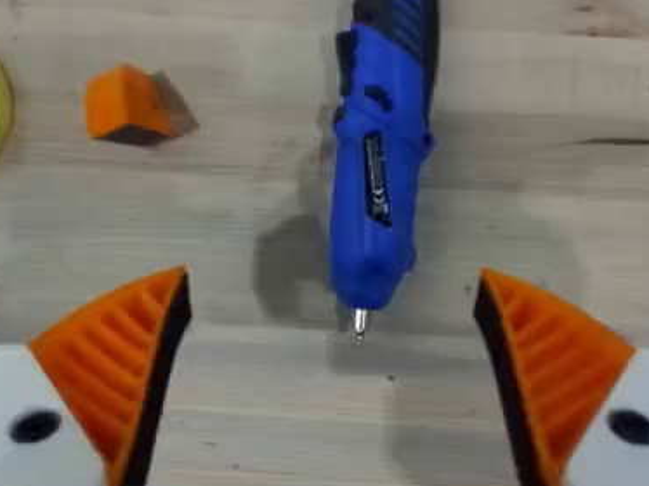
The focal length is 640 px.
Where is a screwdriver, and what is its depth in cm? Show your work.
Position in the image: (382, 134)
Edge pixels: (336, 137), (431, 140)
Span in pixels = √((431 - 336)² + (140 - 137)²) = 95 px
Actual span ≈ 5.2 cm
Depth = focal length × actual span / span in pixels = 640 × 5.2 / 95 = 35.0 cm
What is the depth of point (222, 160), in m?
0.377
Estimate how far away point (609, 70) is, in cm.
36.4
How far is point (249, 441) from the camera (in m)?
0.396
